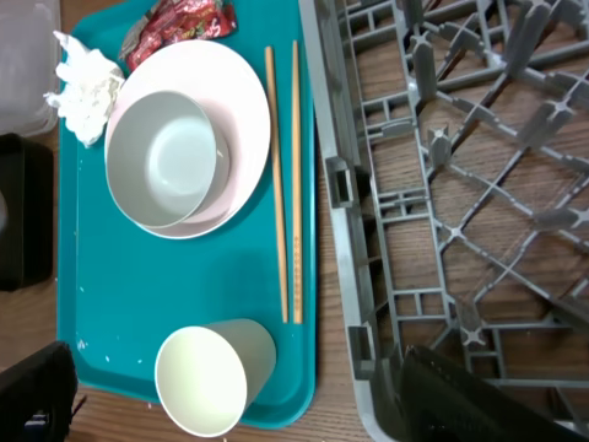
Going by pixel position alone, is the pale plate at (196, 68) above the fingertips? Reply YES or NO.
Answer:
YES.
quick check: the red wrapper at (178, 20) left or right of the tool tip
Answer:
The answer is left.
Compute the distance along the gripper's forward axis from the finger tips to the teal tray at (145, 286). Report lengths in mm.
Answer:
Something like 273 millimeters.
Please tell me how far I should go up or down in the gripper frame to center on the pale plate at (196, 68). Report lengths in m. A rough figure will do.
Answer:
It's 0.04 meters up in the gripper's frame.
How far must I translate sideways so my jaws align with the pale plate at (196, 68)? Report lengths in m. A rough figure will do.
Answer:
Best guess: 0.04 meters to the left.
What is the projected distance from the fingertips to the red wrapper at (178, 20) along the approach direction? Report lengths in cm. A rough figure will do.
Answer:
Something like 34 centimeters.
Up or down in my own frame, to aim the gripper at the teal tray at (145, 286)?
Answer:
You'd move down.
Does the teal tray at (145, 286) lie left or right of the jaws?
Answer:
Left, judging by the image.
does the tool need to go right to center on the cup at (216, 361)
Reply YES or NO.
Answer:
NO
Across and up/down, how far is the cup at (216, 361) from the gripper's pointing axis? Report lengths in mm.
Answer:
It's 15 millimeters to the left and 144 millimeters down in the gripper's frame.
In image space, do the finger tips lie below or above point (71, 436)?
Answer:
The finger tips appear above point (71, 436) in the image.
